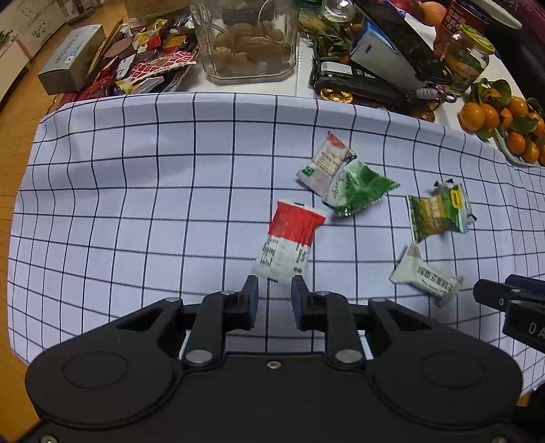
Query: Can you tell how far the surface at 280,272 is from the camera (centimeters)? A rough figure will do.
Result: 22 cm from the camera.
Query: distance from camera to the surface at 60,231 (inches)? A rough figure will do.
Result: It's about 9 in away.
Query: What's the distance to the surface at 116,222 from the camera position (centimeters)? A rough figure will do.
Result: Depth: 23 cm.
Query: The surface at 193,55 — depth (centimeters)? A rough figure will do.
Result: About 27 cm.
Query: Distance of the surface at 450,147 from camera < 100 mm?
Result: No.
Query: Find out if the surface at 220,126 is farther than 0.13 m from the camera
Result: Yes.
